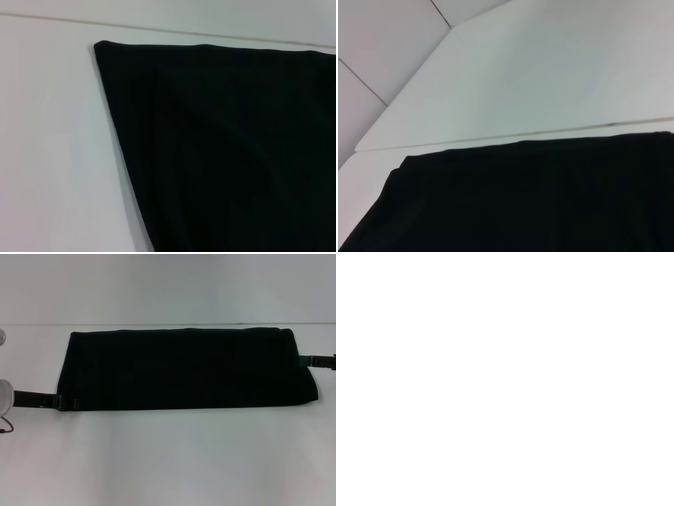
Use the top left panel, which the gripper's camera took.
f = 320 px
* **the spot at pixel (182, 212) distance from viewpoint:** 201 millimetres
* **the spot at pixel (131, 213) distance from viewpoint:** 200 millimetres
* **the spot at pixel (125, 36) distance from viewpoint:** 286 millimetres
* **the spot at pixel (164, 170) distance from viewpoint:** 211 millimetres
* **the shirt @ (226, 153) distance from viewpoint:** 228 millimetres
